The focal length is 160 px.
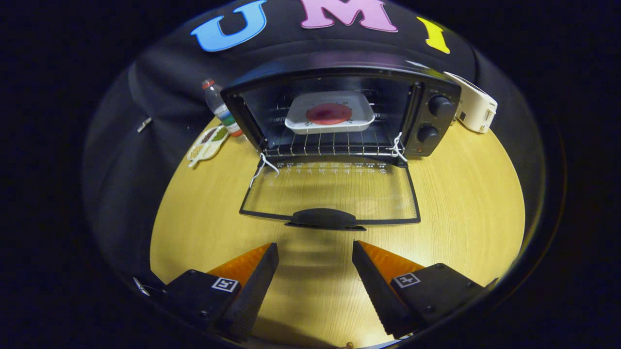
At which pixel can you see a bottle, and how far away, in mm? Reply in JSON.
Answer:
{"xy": [220, 109], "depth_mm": 258}

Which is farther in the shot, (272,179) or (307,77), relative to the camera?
(272,179)

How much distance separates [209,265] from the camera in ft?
0.696

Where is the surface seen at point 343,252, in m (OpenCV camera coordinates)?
(0.042, 0.120, 0.206)

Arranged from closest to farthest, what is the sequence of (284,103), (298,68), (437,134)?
(298,68) < (437,134) < (284,103)

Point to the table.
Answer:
(461, 203)

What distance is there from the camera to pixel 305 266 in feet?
0.666

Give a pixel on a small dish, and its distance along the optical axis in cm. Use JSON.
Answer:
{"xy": [207, 144], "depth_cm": 39.1}

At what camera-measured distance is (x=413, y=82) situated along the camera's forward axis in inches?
5.09

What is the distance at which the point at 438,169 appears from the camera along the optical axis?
0.243 m

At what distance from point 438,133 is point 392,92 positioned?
116mm

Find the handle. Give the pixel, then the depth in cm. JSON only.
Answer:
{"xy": [324, 218], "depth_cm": 20.7}

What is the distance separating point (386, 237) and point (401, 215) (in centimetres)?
4.7

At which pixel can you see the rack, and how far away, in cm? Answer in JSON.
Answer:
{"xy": [332, 143], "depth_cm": 26.3}

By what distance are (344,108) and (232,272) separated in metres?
0.309

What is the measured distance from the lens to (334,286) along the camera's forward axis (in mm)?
178

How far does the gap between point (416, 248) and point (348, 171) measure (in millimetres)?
190

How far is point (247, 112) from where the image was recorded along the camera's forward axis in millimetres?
210

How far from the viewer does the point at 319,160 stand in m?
0.298

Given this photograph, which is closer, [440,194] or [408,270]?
[408,270]

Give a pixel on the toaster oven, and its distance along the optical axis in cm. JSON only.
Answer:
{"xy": [339, 111], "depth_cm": 25.8}

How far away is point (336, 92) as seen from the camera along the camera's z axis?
300 mm

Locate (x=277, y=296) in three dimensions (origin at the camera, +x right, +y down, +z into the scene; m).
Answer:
(-0.058, 0.207, 0.177)
